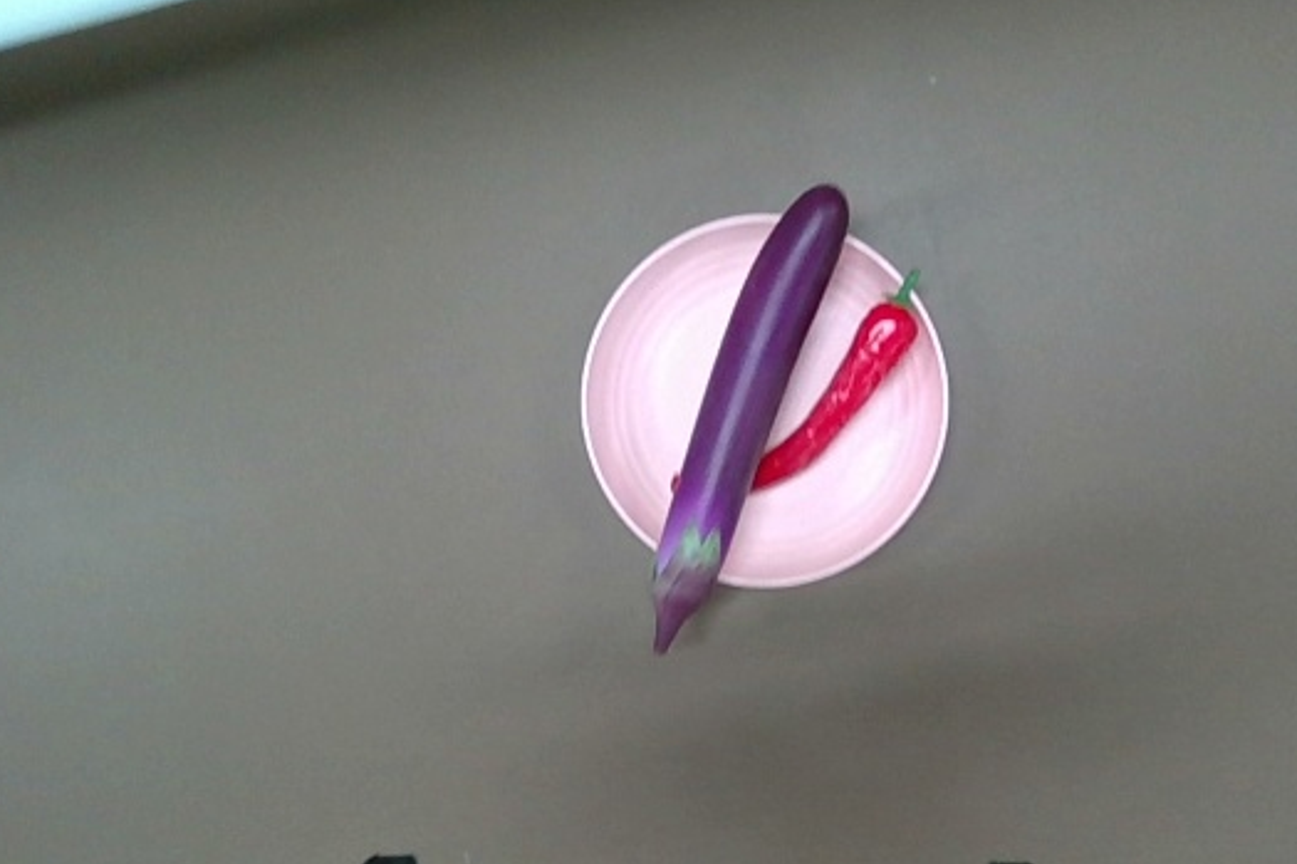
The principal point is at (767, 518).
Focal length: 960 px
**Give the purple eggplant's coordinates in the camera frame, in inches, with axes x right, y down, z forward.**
(0.4, -4.6, 18.8)

